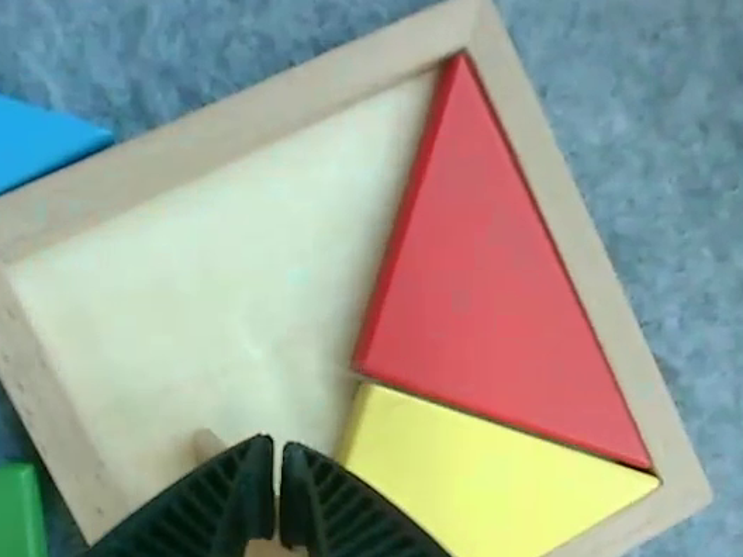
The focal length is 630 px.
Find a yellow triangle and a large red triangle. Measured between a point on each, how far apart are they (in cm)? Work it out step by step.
Yellow triangle: at (477, 485), depth ~ 13.0 cm
Large red triangle: at (477, 282), depth ~ 13.0 cm
Difference in the image plane ~ 4.2 cm
Depth difference = 13.0 - 13.0 = 0.0 cm
Distance = sqrt(difference in the image plane**2 + depth difference**2) = sqrt(4.2**2 + 0.0**2) = 4.2 cm
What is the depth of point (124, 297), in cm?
12.3
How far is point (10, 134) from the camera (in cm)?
11.3
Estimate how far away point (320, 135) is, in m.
0.128
